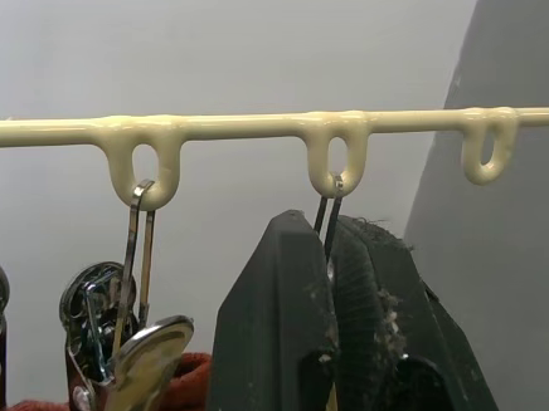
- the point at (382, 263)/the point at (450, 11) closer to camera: the point at (382, 263)
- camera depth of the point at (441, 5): 669 mm
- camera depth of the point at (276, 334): 64 mm
